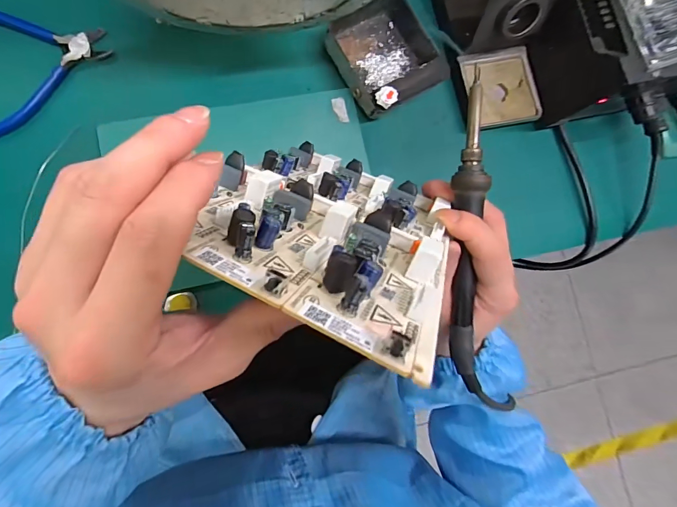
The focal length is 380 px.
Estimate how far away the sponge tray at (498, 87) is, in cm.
35.6
